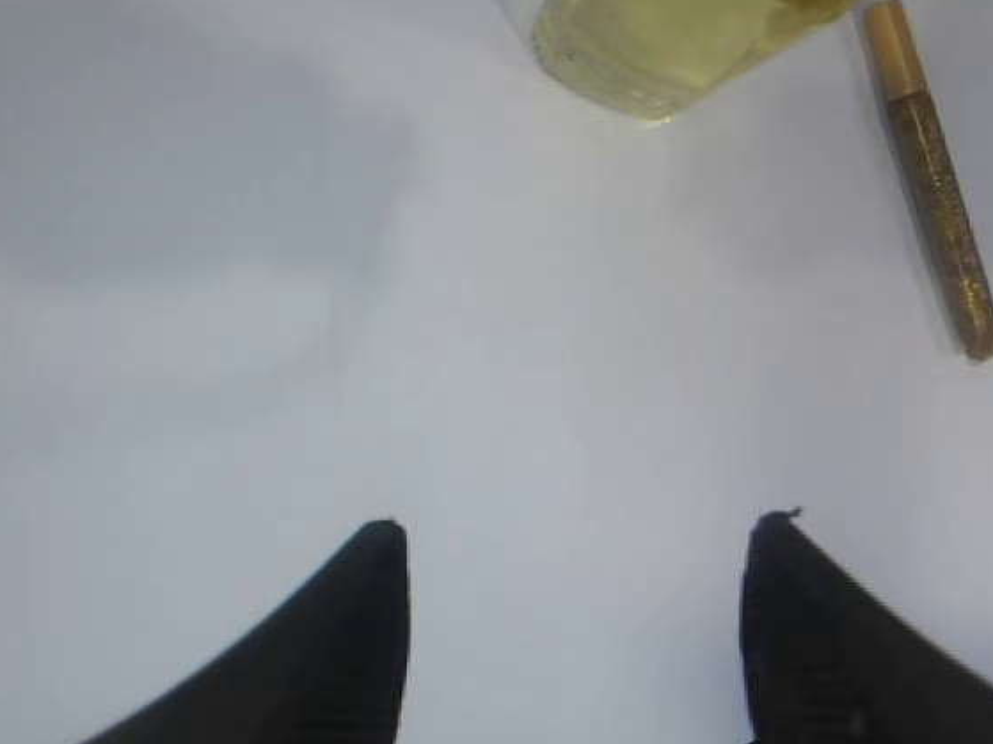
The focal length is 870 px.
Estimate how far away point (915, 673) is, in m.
0.08
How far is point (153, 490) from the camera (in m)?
0.27
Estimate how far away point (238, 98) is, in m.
0.27
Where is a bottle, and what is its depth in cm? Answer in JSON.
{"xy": [686, 13], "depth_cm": 18.9}
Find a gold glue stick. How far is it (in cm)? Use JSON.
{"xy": [933, 173], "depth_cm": 30.2}
